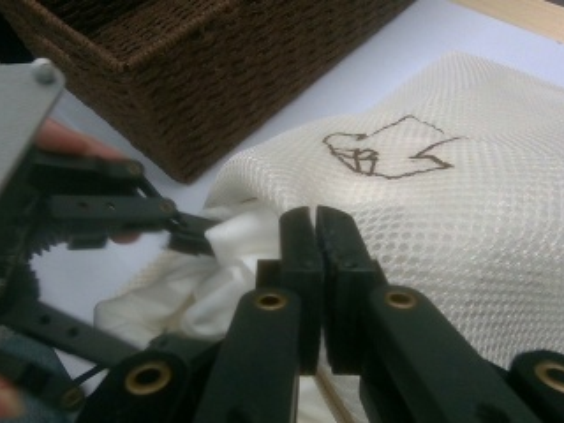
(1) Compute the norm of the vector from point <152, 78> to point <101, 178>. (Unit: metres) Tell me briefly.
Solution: Somewhere around 0.091m.
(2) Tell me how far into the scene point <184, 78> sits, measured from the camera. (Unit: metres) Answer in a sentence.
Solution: Its depth is about 0.248m.
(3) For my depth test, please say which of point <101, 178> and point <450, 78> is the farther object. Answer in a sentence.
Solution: Point <450, 78> is further.
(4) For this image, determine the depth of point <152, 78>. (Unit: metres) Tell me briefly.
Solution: Roughly 0.232m.
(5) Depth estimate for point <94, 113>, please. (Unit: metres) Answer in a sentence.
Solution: The depth is 0.374m.
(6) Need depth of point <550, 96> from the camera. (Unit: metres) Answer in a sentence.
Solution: It's roughly 0.308m from the lens.
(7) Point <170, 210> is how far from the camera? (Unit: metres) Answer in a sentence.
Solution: I'd say 0.176m.
